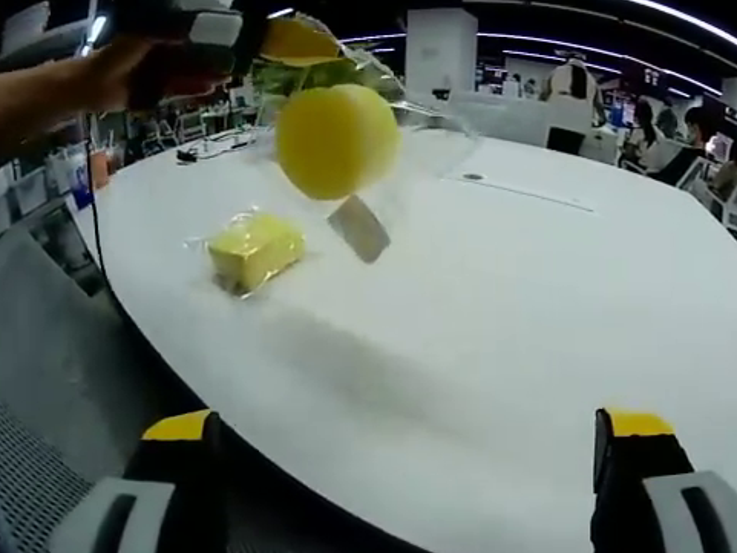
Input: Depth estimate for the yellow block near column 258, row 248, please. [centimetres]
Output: Close to 30.6 cm.
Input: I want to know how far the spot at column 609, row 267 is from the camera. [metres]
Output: Roughly 0.318 m.
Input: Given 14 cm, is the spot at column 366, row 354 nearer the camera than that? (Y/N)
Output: N.
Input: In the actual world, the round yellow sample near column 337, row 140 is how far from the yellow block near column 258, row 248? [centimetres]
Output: About 16.8 cm apart.
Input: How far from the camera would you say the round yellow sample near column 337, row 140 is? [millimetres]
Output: 174 mm.
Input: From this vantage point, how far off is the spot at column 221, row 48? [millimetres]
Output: Approximately 147 mm.
